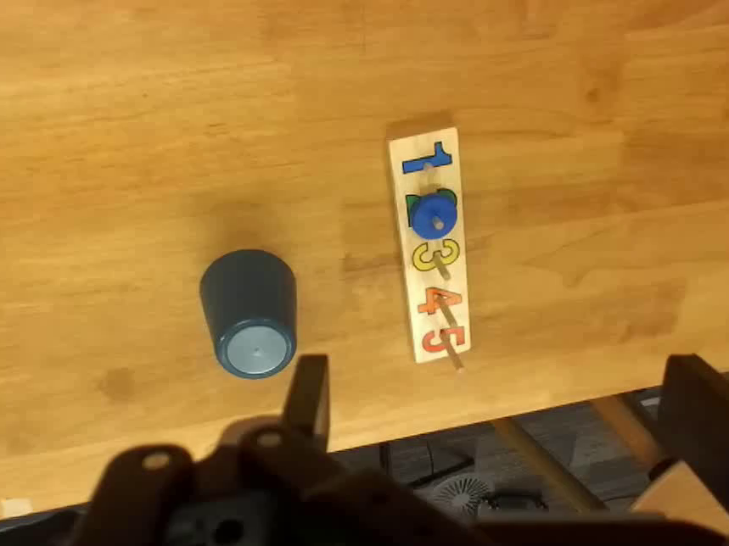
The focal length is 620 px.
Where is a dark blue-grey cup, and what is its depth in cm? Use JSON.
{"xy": [250, 297], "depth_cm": 45.1}
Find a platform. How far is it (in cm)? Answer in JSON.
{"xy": [424, 277], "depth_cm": 53.3}
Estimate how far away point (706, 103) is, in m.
0.511
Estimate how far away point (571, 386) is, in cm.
65.1
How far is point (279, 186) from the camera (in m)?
0.464
